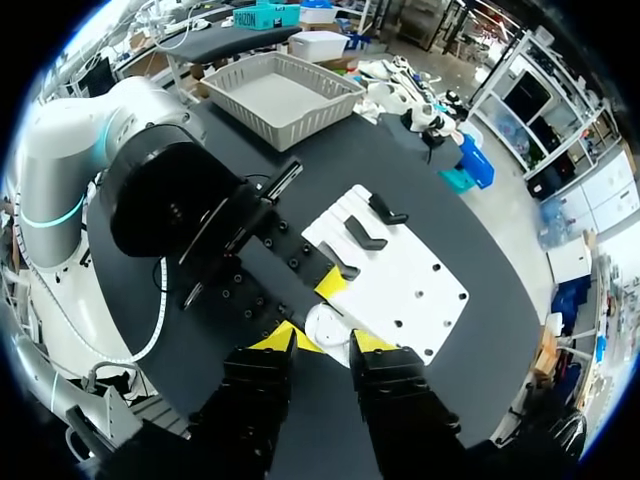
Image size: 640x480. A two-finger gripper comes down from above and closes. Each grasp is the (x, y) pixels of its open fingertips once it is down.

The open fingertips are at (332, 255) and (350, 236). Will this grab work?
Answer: No

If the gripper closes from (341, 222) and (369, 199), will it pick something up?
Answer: No

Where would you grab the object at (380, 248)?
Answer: [[352, 247], [368, 229]]

